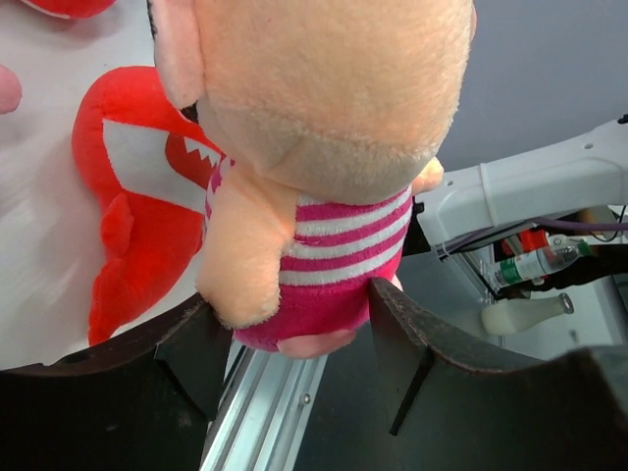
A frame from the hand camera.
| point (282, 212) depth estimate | 10.5 cm |
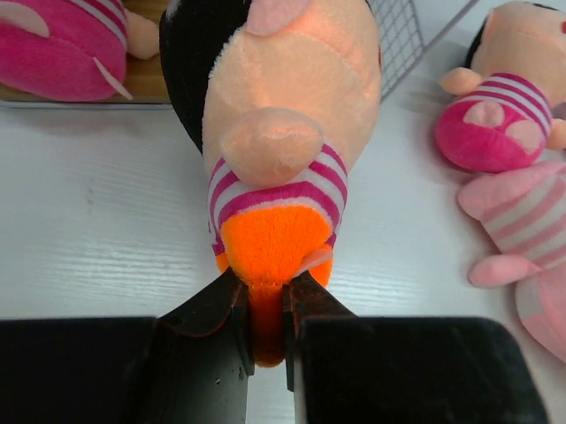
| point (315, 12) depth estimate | 11.0 cm |
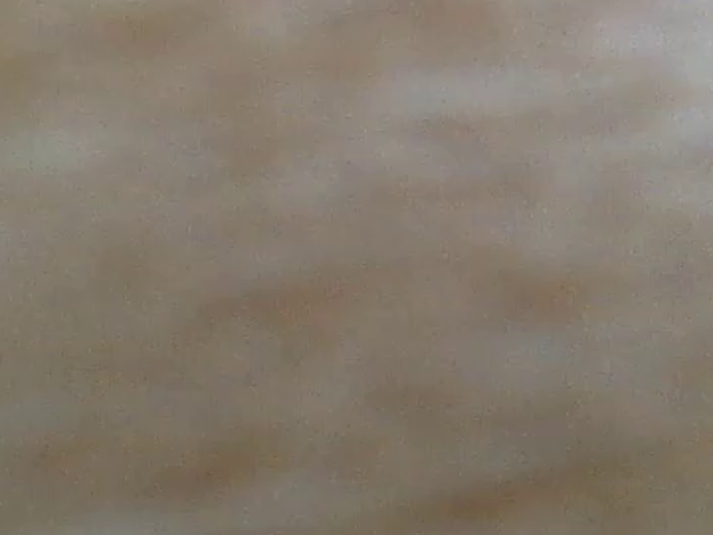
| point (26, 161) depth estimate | 2.0 cm |
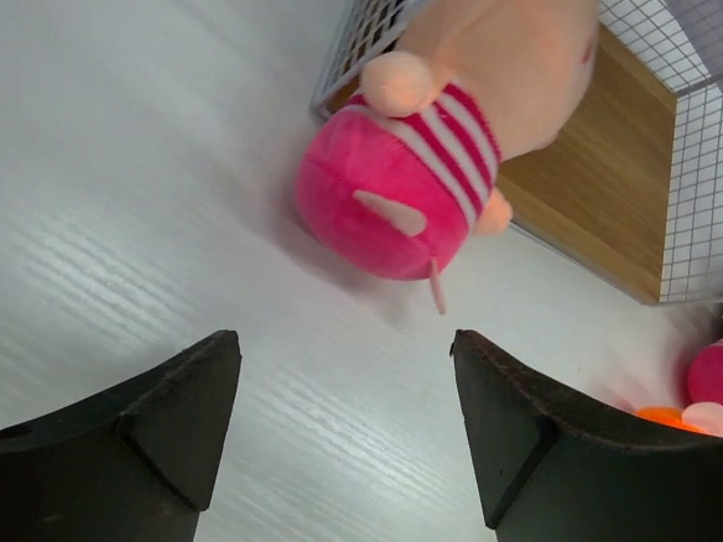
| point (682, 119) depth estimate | 41.8 cm |
